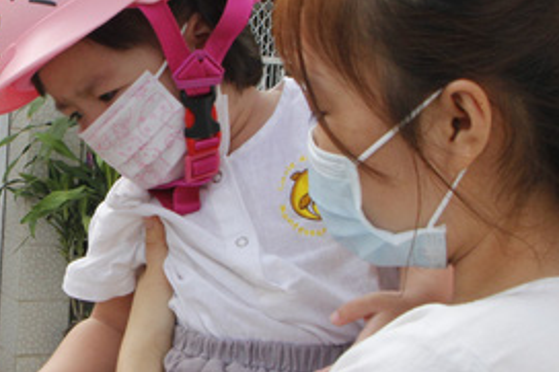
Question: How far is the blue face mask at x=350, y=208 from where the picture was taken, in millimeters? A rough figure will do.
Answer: 1042 mm.

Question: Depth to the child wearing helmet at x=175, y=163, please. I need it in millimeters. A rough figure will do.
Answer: 1283 mm.

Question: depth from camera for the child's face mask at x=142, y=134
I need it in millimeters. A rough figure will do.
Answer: 1279 mm.

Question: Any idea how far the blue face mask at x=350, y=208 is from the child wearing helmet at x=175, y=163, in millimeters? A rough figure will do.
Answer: 264 mm.

